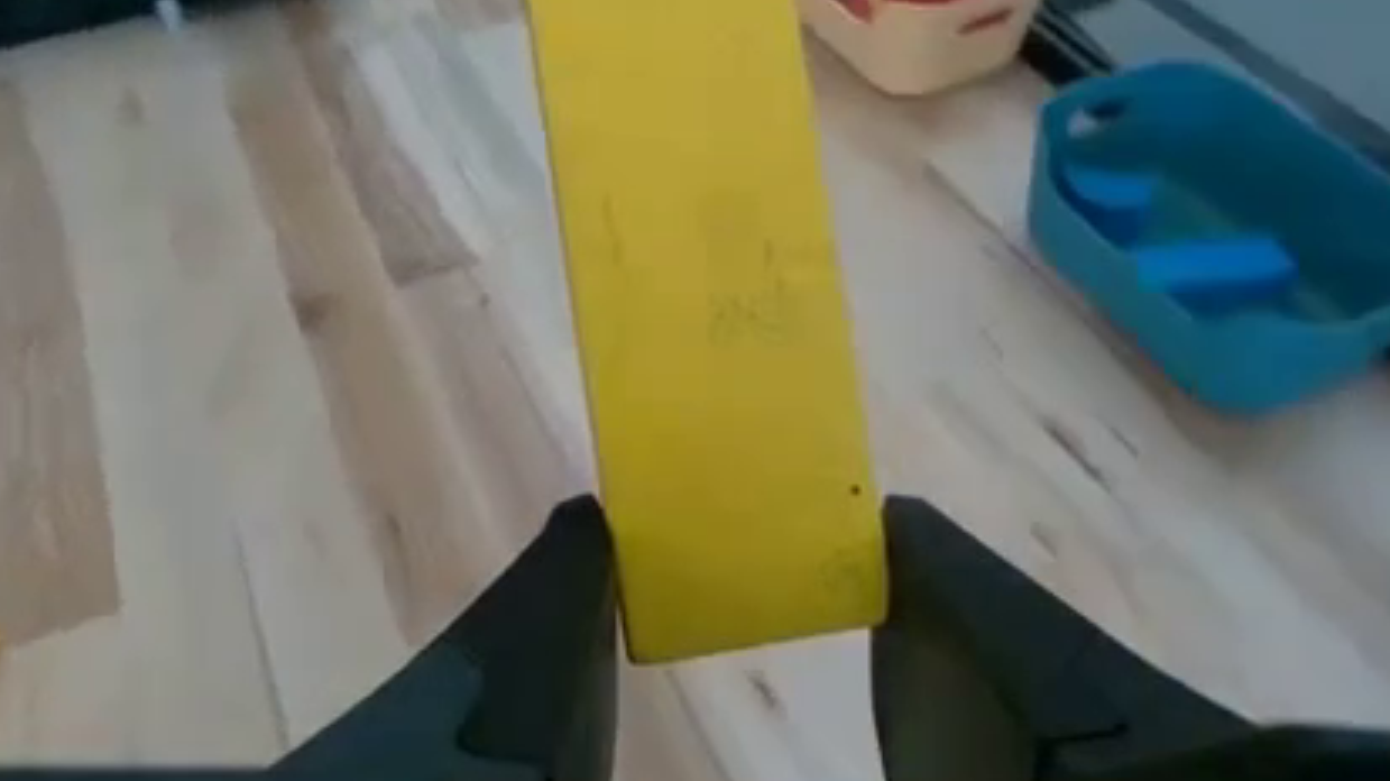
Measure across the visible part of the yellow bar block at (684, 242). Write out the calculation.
Actual span ~ 2.5 cm
Edge pixels: (567, 262), (829, 219)
Span in the image = sqrt((829 - 567)**2 + (262 - 219)**2) = 266 px
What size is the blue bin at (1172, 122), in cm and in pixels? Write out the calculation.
Actual span ~ 16.5 cm
Edge pixels: (1080, 82), (1374, 359)
Span in the image = sqrt((1374 - 1080)**2 + (359 - 82)**2) = 404 px
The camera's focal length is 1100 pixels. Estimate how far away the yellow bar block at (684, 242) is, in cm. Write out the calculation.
Distance from the camera = focal length * actual span / span in the image = 1100 * 2.5 / 266 = 10.3 cm
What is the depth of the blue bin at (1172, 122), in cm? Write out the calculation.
Distance from the camera = focal length * actual span / span in the image = 1100 * 16.5 / 404 = 44.9 cm
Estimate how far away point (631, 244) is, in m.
0.102
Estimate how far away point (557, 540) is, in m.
0.095
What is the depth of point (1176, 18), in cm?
230.3
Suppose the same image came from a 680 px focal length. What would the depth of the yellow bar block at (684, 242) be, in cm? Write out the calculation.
Distance from the camera = focal length * actual span / span in the image = 680 * 2.5 / 266 = 6.4 cm
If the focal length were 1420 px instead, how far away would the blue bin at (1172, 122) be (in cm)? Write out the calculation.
Distance from the camera = focal length * actual span / span in the image = 1420 * 16.5 / 404 = 58.0 cm
